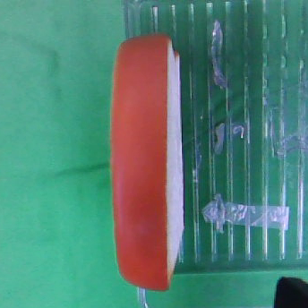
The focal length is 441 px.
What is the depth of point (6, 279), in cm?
30.5
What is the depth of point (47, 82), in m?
0.279
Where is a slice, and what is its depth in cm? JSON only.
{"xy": [147, 161], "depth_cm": 14.6}
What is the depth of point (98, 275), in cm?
30.2
